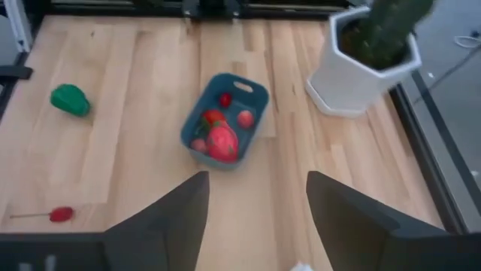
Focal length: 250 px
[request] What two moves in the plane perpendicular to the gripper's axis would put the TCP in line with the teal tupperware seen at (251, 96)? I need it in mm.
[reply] 11mm right; 30mm down.
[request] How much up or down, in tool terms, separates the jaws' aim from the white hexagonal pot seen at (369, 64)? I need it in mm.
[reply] 30mm up.
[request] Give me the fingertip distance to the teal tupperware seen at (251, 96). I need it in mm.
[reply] ~340mm.
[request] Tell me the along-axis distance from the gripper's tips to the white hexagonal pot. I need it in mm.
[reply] ~287mm.
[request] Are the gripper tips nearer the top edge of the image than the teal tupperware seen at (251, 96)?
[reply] No.
